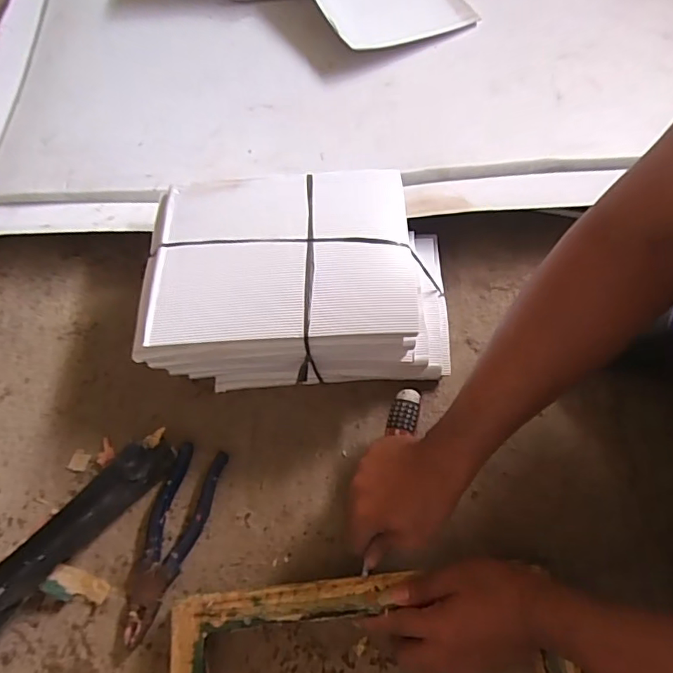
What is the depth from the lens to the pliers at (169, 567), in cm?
53.7
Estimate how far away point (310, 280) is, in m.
0.535
